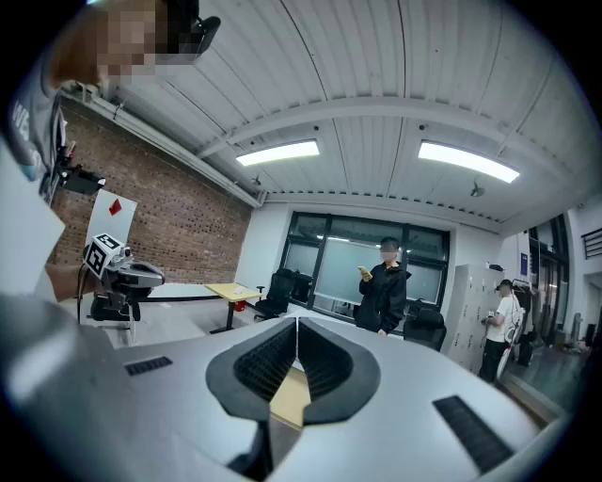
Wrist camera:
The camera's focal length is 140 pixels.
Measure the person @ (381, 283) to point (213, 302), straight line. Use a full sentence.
The person @ (381, 283) and point (213, 302) sit about 3.24 m from each other.

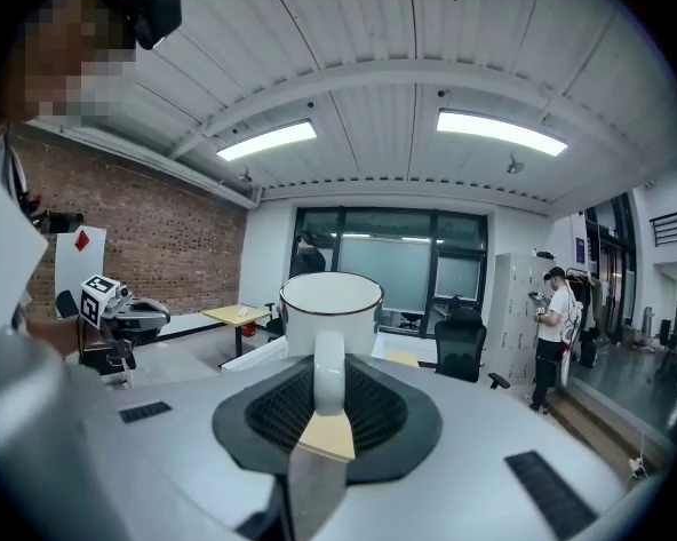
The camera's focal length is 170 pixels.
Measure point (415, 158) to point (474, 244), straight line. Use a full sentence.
Point (415, 158) and point (474, 244) sit about 1.85 m from each other.

